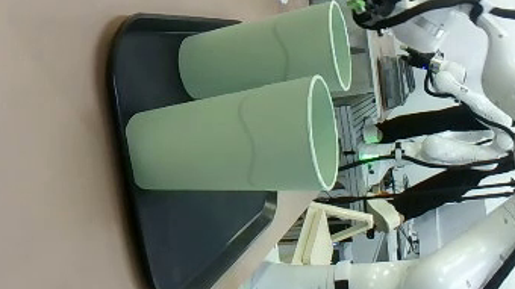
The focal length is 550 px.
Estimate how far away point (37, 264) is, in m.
0.31
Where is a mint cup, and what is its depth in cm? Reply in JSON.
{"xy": [270, 136], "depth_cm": 36.6}
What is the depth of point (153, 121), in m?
0.41
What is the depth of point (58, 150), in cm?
34.3
